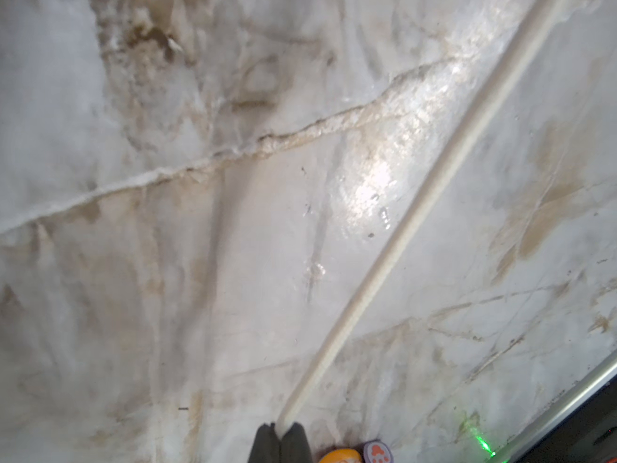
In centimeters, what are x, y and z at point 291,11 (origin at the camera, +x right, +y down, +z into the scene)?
(-0.5, -5.4, 8.9)

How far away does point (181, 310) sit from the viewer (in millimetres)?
109

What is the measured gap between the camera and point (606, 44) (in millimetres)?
113

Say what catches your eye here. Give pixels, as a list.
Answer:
- white lace (422, 212)

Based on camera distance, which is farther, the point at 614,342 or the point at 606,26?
the point at 614,342

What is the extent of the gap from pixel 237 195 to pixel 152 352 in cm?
6.6

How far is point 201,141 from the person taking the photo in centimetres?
9.3

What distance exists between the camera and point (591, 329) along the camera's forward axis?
0.163m

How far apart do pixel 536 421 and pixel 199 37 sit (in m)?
0.235

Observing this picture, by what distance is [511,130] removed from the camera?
0.116 m

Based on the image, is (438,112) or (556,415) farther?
(556,415)

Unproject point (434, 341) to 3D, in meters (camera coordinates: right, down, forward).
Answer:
(0.055, 0.046, 0.143)

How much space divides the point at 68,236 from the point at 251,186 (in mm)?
59

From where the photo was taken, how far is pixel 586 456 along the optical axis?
18.6 centimetres

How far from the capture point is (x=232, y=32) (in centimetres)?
8.7

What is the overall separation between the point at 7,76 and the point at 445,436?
0.225 m

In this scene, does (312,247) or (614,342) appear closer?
(312,247)

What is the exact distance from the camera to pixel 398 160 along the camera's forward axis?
110 mm
